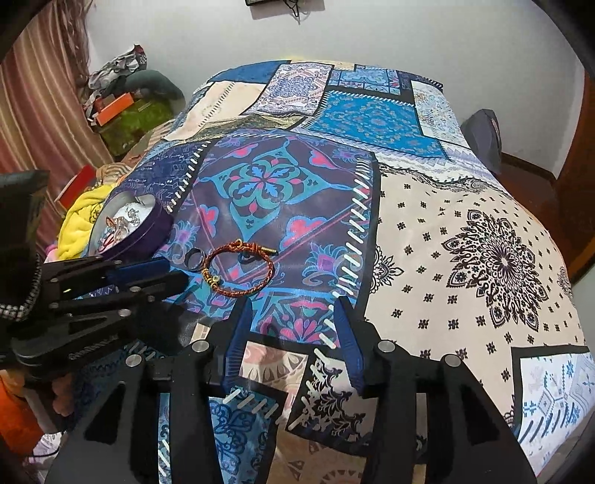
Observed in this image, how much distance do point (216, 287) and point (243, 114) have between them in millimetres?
442

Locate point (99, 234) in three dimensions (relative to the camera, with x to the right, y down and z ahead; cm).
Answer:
(-22.1, -1.3, 19.8)

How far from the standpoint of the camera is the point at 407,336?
0.364 ft

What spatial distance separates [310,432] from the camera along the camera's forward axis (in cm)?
9.4

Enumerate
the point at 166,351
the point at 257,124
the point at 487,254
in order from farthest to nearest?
the point at 257,124
the point at 166,351
the point at 487,254

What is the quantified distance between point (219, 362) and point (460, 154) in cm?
48.0

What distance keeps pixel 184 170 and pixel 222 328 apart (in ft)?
0.805

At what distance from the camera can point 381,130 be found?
37.3cm

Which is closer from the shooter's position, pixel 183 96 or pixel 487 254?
pixel 487 254

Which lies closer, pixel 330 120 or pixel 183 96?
pixel 330 120

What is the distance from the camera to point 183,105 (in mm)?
1402

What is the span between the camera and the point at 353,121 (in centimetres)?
40.0

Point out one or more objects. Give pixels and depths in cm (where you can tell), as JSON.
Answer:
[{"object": "red-and-gold braided bracelet", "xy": [242, 270]}, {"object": "dark metal ring", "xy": [195, 259]}, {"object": "heart-shaped purple tin", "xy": [149, 227], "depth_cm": 19.0}, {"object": "patchwork bedspread", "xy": [465, 231], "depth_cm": 13.8}]

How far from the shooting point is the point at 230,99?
518mm

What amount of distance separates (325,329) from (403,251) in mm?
81

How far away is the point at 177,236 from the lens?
0.694ft

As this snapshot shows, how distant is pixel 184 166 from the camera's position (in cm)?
26.3

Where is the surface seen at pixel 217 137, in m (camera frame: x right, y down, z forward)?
(-0.101, -0.152, 0.284)
